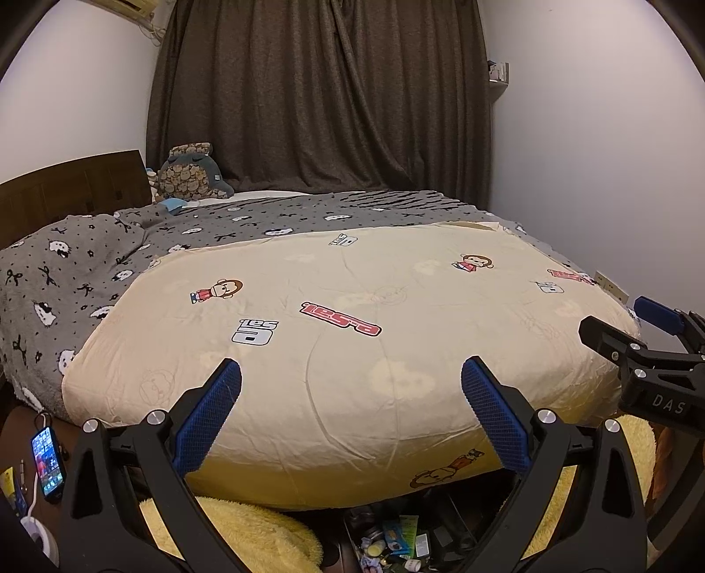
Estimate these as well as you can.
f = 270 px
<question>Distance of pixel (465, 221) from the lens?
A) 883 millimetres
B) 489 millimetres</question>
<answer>A) 883 millimetres</answer>
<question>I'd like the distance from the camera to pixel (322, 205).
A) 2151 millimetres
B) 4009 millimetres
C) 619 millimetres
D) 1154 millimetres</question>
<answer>D) 1154 millimetres</answer>
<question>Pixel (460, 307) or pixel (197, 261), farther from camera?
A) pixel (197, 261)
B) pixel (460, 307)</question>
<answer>A) pixel (197, 261)</answer>
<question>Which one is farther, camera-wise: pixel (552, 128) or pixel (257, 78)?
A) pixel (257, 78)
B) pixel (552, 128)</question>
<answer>A) pixel (257, 78)</answer>
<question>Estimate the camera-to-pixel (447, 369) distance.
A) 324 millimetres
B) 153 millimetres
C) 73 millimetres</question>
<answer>A) 324 millimetres</answer>
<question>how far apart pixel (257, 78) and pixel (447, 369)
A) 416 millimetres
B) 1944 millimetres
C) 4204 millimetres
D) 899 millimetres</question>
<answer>B) 1944 millimetres</answer>
